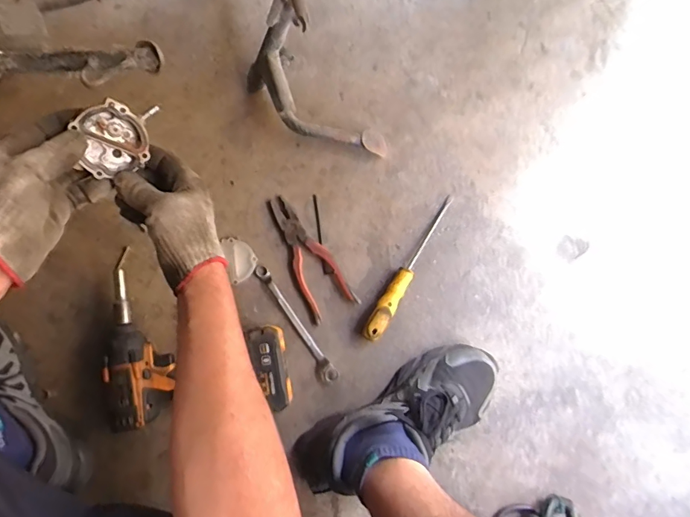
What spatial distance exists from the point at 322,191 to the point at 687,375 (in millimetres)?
615

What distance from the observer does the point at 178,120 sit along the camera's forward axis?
0.710m

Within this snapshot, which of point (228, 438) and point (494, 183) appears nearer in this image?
point (228, 438)

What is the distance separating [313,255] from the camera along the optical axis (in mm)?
651

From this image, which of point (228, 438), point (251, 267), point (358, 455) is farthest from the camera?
point (251, 267)

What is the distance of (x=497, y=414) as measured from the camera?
67.0 centimetres

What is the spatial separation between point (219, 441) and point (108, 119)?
0.965ft

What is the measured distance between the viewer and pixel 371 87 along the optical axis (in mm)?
707

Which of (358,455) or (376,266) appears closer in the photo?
(358,455)

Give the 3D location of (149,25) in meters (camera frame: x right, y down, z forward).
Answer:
(-0.324, -0.386, 0.705)

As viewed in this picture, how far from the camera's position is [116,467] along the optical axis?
0.601 metres

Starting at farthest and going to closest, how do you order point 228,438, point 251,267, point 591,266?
1. point 591,266
2. point 251,267
3. point 228,438

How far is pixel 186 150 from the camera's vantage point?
0.688 meters

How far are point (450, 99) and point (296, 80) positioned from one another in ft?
0.810

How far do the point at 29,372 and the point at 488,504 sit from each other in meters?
0.678

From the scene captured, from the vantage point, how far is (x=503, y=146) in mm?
723

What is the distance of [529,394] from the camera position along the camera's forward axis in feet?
2.215

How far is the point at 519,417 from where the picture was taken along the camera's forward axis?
0.672 meters

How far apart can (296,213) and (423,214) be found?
0.635 ft

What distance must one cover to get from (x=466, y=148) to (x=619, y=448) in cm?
50.9

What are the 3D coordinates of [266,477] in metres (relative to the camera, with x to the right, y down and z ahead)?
(-0.056, 0.156, 0.311)

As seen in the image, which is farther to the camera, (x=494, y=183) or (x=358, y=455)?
(x=494, y=183)

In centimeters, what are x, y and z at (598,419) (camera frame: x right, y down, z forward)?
(36.8, 23.5, 68.1)
